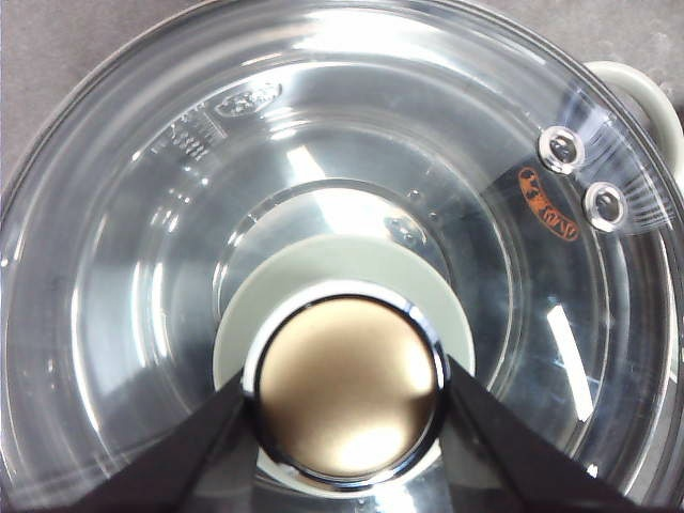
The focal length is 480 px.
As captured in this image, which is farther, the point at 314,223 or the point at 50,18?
the point at 50,18

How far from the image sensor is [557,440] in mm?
203

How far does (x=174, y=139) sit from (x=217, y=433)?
14.2 cm

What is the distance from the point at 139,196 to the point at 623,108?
0.190m

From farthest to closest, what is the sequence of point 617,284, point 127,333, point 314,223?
point 314,223 → point 127,333 → point 617,284

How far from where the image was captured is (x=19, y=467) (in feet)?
0.518

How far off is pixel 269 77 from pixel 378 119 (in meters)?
0.062

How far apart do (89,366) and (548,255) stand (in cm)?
19.9

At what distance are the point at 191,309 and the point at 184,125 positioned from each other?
0.104 m

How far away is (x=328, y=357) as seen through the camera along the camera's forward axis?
0.106m

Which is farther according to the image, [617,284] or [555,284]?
[555,284]

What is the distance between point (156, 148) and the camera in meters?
0.192

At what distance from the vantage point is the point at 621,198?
0.587 feet

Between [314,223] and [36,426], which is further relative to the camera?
[314,223]

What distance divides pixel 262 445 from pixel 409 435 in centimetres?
3.2

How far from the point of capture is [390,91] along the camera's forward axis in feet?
0.675

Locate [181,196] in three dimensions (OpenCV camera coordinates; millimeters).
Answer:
(-81, -28, 226)

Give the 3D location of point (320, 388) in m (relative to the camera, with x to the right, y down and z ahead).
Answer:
(-0.008, 0.029, 0.106)

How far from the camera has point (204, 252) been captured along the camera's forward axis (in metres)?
0.258

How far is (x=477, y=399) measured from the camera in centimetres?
10.1

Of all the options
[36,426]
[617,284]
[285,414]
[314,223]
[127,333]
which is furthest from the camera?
[314,223]

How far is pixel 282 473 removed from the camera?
111 millimetres

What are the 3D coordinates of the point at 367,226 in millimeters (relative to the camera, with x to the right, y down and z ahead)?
(6, -17, 273)
